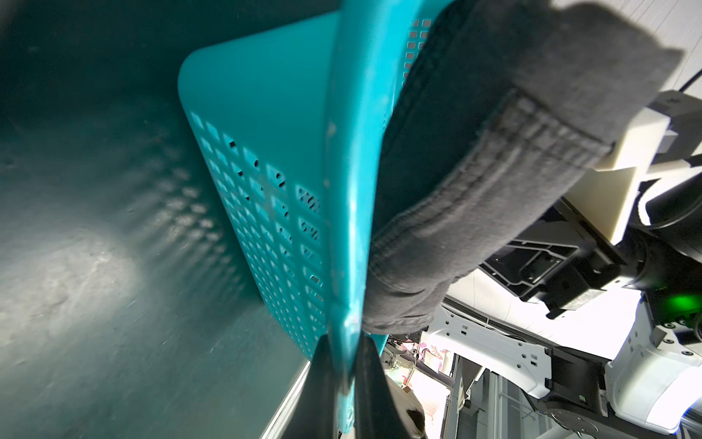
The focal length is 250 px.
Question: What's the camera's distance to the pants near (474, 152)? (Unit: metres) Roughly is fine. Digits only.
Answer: 0.06

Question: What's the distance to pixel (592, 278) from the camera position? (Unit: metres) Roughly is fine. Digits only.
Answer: 0.18

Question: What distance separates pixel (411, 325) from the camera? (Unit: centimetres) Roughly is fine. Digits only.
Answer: 13

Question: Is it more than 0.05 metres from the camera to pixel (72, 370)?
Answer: yes

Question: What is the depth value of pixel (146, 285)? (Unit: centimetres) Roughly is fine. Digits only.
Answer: 12

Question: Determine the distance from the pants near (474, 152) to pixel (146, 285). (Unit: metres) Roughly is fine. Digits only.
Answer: 0.14

